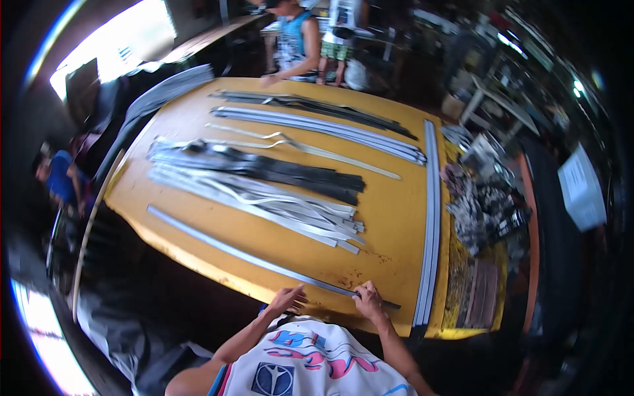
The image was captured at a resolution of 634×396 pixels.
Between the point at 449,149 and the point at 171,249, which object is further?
the point at 449,149

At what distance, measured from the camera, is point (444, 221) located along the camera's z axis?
0.739m

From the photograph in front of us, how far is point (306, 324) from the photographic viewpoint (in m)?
0.464

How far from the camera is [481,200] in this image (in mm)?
652

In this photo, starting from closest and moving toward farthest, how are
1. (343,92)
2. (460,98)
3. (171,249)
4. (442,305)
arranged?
1. (442,305)
2. (171,249)
3. (343,92)
4. (460,98)

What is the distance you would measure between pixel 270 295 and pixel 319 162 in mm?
550

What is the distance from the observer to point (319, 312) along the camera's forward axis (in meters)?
0.632

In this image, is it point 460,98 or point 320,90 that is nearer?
point 320,90

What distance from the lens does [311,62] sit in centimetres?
95.7

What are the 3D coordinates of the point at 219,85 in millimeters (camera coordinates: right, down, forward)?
(-668, -882, 1127)

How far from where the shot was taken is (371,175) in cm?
82.8

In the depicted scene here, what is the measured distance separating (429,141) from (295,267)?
912 millimetres

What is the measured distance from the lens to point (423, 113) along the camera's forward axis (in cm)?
100.9

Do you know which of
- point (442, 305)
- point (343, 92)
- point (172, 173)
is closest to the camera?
point (442, 305)

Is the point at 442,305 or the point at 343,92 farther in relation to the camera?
the point at 343,92

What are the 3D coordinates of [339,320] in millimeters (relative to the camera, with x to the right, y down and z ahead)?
(87, 380, 616)

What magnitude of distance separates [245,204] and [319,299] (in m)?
0.438

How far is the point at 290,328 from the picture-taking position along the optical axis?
0.446 meters

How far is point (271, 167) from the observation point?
2.696 ft

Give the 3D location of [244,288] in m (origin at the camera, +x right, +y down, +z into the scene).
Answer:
(-0.250, 0.284, 0.665)

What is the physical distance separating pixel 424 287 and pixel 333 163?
61.2 centimetres

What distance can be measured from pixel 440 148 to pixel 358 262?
2.509 ft

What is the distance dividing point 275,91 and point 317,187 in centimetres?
70.5
